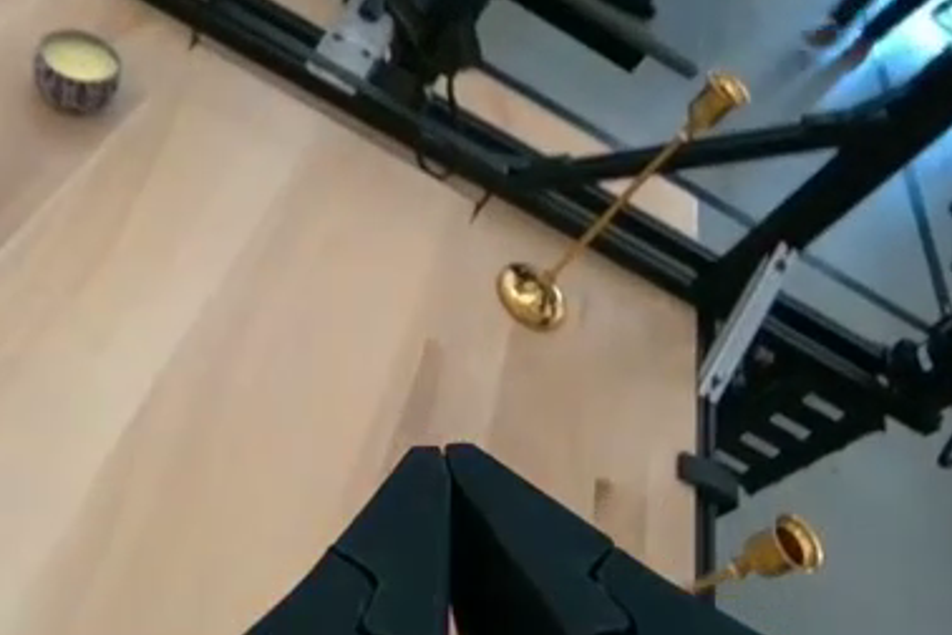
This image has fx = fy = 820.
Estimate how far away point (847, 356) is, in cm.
85.2
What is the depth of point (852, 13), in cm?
358.5
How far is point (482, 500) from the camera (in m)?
0.087
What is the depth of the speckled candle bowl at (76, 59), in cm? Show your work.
Physical span ≈ 6.0 cm
Edge pixels: (36, 73), (119, 73)
Span in the image = 119 - 36 = 83 px
Depth = focal length · physical span / span in the image = 820 · 6.0 / 83 = 59.3 cm
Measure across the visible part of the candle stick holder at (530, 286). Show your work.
Physical span ≈ 24.9 cm
Edge pixels: (512, 316), (742, 86)
Span in the image = √((742 - 512)² + (316 - 86)²) = 325 px
